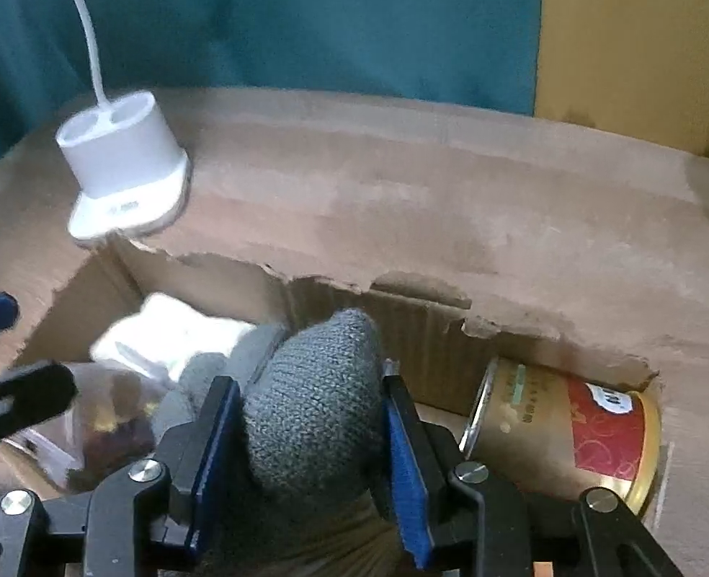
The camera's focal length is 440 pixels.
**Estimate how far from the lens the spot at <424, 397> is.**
approx. 192 millimeters

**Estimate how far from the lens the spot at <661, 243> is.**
approx. 242 millimeters

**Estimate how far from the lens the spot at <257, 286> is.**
approx. 181 millimeters

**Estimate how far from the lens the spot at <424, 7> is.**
approx. 296 millimeters

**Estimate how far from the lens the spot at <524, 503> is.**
approx. 72 millimeters

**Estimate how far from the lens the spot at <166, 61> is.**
approx. 431 millimeters

